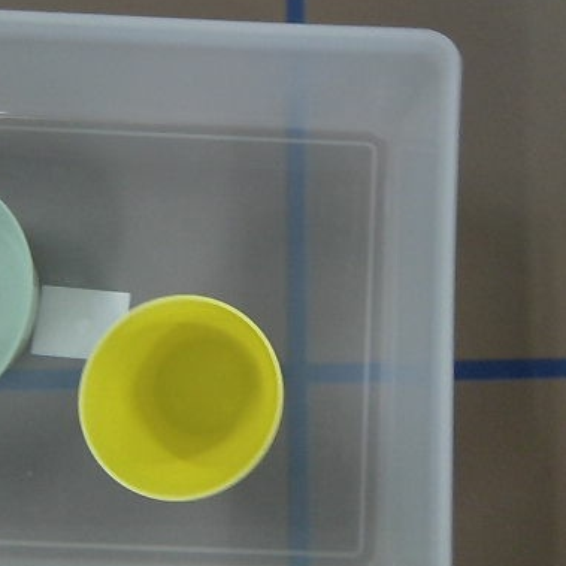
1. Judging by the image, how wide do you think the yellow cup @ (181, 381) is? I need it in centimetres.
I'd put it at 8.7 cm.
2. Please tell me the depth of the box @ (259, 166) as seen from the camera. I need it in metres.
Depth: 0.375 m.
